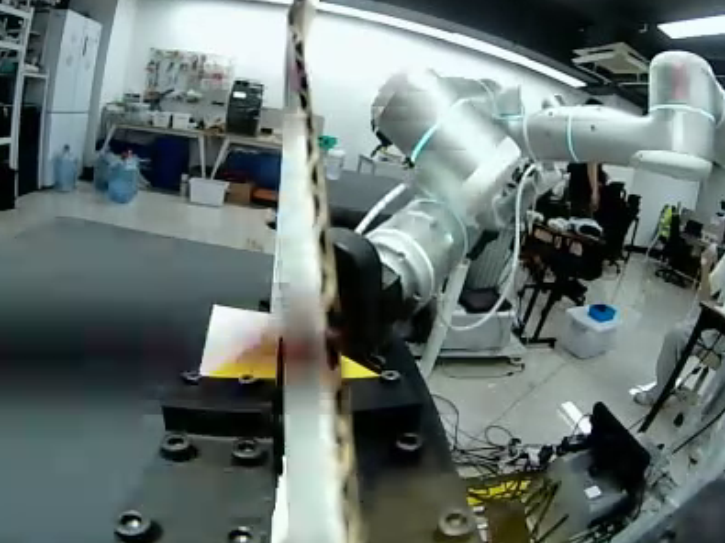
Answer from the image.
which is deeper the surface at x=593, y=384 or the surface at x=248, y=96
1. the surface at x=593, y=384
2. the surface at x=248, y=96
2
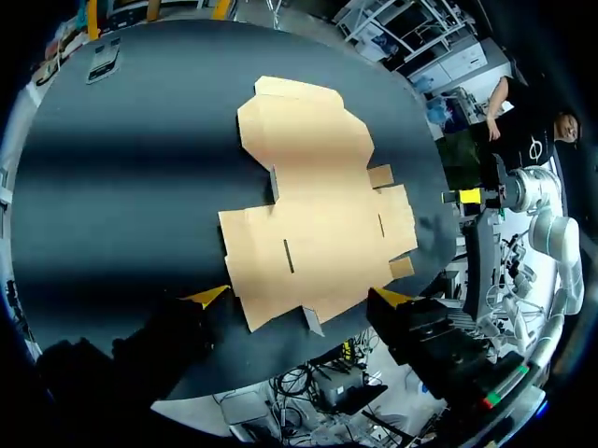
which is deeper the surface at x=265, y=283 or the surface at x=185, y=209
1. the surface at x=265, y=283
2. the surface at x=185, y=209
1
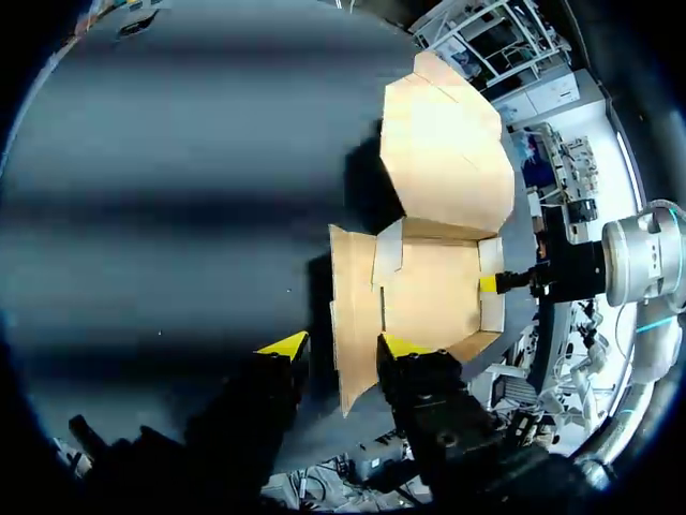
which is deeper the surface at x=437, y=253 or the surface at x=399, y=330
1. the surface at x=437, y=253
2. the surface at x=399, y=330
1
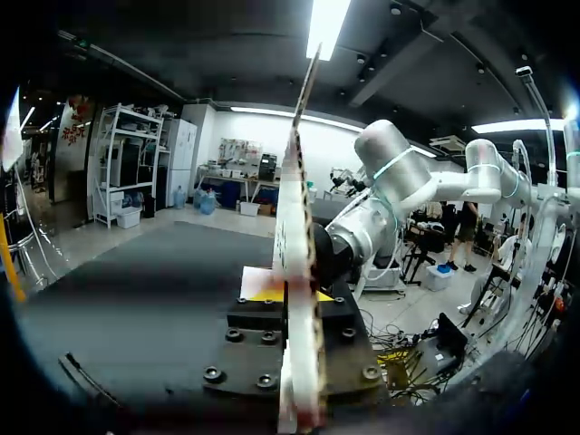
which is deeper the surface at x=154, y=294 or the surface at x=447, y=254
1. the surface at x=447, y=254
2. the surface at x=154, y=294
1
